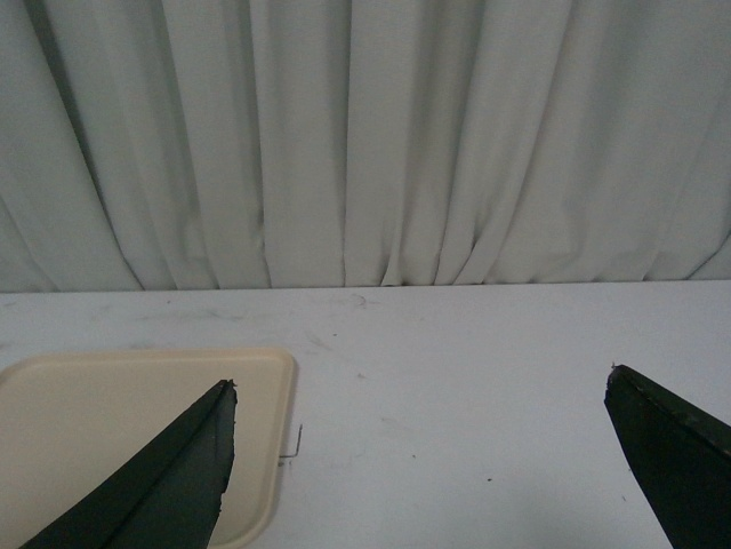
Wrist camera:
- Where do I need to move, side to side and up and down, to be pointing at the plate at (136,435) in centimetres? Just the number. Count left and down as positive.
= (21.8, 26.0)
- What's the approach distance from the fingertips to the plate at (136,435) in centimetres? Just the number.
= 21.0
